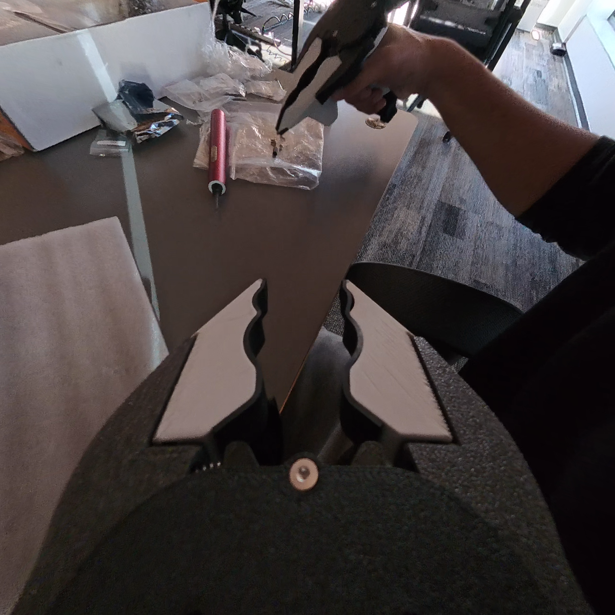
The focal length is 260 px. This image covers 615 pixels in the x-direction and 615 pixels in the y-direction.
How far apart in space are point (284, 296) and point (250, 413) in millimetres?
181

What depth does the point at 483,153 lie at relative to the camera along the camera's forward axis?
33.5cm

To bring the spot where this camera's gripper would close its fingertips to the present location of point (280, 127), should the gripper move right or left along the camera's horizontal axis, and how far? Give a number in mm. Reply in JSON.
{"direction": "left", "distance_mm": 35}

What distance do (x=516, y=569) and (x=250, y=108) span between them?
0.520 m

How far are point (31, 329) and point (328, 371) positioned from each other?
0.287 m

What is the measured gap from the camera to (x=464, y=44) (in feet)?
4.842

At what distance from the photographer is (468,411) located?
2.69 inches

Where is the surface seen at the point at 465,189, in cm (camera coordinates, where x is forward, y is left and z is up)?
(159.9, -97.9, 72.9)

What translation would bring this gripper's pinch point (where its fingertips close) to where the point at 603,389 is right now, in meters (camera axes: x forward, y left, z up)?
(0.018, -0.196, -0.069)

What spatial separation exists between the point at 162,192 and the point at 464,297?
1.243ft

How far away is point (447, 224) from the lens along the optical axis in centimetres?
142.0

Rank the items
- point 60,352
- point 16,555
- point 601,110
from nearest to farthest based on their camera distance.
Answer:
point 16,555
point 60,352
point 601,110

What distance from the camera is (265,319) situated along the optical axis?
0.762 ft

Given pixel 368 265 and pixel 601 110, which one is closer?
pixel 368 265

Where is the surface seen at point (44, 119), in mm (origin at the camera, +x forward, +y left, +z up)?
(295, 300, 214)

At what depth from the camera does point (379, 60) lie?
293mm

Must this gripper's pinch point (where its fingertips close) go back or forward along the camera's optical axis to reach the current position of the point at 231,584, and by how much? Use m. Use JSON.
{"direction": "back", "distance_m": 0.114}

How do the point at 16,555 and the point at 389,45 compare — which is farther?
the point at 389,45

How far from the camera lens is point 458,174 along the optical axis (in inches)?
65.92

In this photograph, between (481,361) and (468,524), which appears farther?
(481,361)

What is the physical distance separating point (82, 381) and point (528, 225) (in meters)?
0.522

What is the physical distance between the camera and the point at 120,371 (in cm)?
19.3

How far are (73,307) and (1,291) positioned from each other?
61 mm

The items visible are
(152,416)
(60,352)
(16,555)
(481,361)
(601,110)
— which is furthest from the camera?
(601,110)

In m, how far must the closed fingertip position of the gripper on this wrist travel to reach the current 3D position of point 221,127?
0.316

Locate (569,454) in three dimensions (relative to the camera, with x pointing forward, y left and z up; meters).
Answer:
(0.171, -0.173, -0.097)

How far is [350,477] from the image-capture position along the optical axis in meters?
0.051
